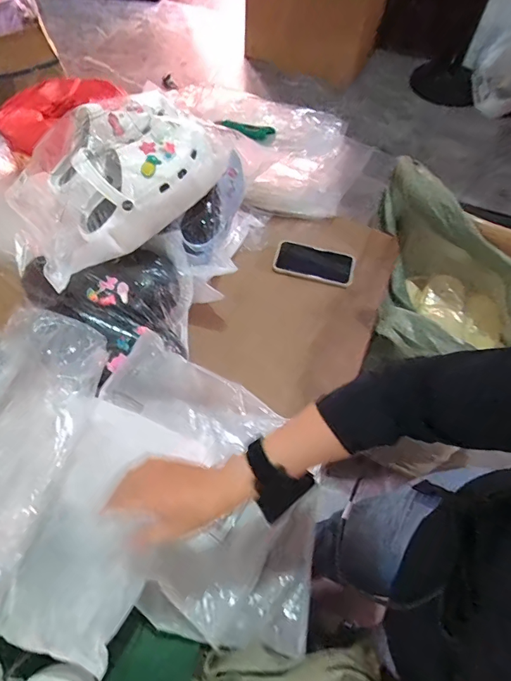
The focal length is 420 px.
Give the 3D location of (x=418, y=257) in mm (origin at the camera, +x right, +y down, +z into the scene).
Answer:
(385, -198, 986)

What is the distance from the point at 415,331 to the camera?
79.3cm

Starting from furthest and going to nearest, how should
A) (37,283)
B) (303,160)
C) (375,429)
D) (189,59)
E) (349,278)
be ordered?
1. (189,59)
2. (303,160)
3. (349,278)
4. (37,283)
5. (375,429)

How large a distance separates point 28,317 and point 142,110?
0.37 m

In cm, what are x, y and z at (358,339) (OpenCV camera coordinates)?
(19.6, -0.2, 79.9)

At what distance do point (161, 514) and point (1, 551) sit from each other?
21.0 centimetres

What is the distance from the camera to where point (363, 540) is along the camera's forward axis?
2.382 feet

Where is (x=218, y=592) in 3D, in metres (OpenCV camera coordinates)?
(-0.050, 0.344, 0.576)

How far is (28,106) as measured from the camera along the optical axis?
2.833 feet

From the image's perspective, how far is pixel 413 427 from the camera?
0.39m

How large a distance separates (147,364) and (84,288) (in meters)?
0.16

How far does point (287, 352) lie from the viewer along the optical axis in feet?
2.49

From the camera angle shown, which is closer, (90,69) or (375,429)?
(375,429)

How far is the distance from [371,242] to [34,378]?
2.262 ft

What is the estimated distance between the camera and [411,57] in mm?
1968

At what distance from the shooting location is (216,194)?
0.69 meters

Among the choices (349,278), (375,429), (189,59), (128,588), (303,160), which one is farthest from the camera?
(189,59)

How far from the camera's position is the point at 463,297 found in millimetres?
992

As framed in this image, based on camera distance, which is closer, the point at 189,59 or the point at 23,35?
the point at 23,35

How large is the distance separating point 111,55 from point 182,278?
6.349 feet

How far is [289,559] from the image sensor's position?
2.043 feet

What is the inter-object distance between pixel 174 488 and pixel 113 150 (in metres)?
0.48
